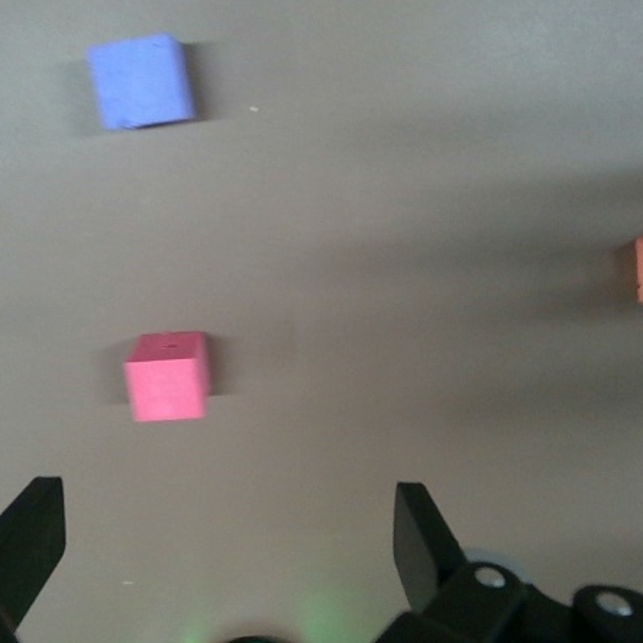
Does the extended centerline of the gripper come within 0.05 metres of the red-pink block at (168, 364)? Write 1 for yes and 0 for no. 0
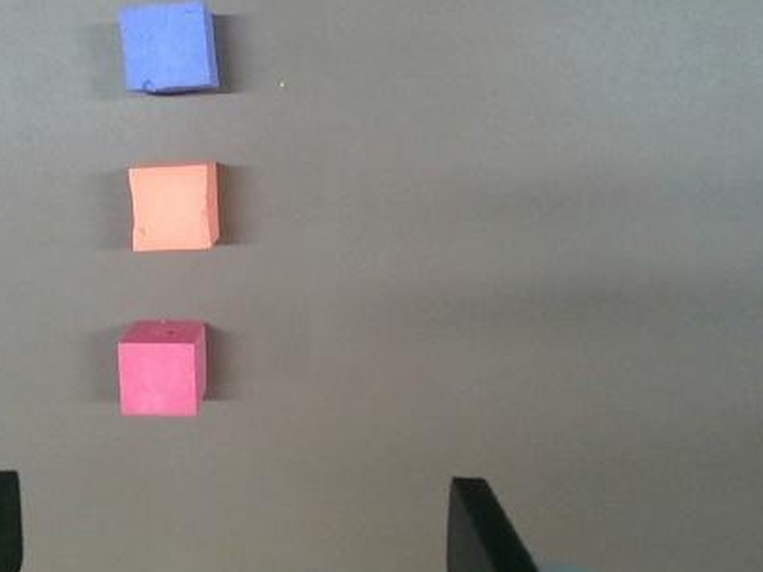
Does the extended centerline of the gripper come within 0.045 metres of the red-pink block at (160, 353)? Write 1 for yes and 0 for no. 0
